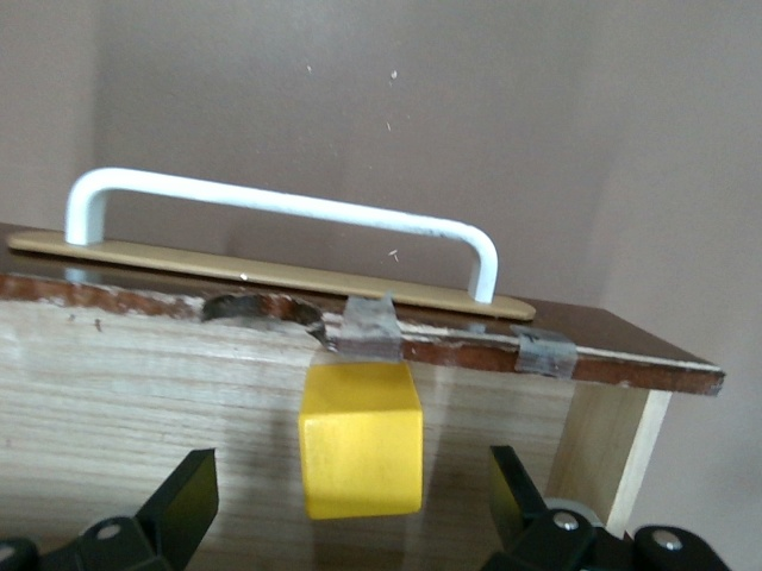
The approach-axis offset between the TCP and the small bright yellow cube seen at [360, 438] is 16 millimetres.
